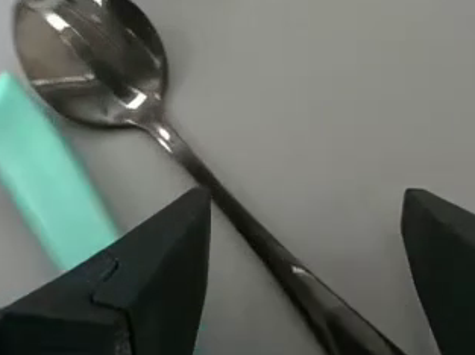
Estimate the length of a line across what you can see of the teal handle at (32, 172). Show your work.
True span ≈ 1.8 cm
Endpoints: (6, 189), (68, 151)
Apparent span = √((68 − 6)² + (189 − 151)²) = 73 px
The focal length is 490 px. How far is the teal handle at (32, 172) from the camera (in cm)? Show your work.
Distance from the camera = focal length × true span / apparent span = 490 × 1.8 / 73 = 12.1 cm
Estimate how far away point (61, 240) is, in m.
0.113
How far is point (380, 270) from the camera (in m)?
0.111
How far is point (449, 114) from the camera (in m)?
0.127
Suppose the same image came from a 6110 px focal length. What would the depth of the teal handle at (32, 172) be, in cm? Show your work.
Distance from the camera = focal length × true span / apparent span = 6110 × 1.8 / 73 = 150.7 cm
